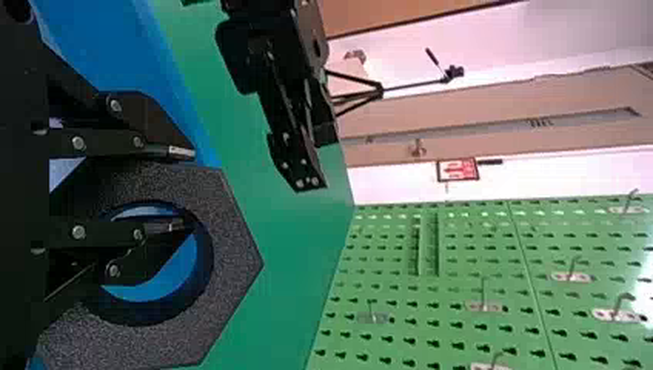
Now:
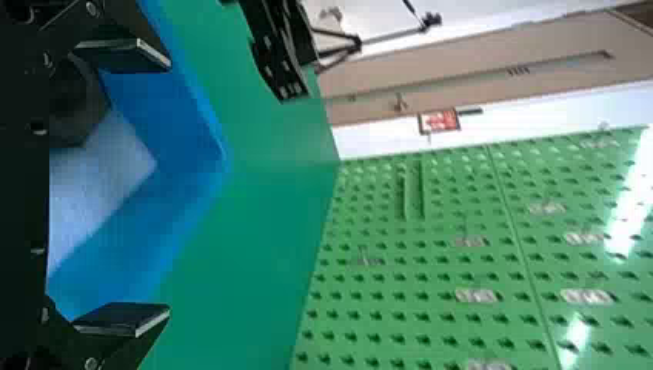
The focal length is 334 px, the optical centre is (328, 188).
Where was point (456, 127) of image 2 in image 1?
[475, 177]
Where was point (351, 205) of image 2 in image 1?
[363, 255]
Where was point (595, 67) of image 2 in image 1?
[621, 123]
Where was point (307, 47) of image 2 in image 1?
[327, 125]
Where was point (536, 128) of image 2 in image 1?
[558, 186]
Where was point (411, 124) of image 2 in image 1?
[429, 170]
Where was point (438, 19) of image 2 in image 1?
[460, 71]
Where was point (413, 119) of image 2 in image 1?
[431, 166]
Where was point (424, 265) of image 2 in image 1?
[436, 330]
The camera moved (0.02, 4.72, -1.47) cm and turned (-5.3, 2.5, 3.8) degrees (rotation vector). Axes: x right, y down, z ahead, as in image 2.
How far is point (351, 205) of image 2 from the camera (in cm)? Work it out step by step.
Same point in image 1: (363, 255)
Lens distortion: small
Corrected for the turn = (363, 255) rotated by (5.3, -2.5, -3.8) degrees = (351, 221)
Disparity in y = 221 - 205 = 16 px
Pixels from centre = 221 - 188 = 33 px
Depth = (focal length * move down - pixels from centre * move ahead) / disparity = (334 * 4.72 - 33 * (-1.47)) / 16 = (1576.48 - (-48.51)) / 16 = 1624.99 / 16 = 101.6 cm
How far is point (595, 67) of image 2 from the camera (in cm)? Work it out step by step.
Same point in image 1: (621, 123)
Lens distortion: small
Corrected for the turn = (621, 123) rotated by (5.3, -2.5, -3.8) degrees = (597, 74)
Disparity in y = 74 - 67 = 7 px, too small to triangulate
Depth: about 153.2 cm
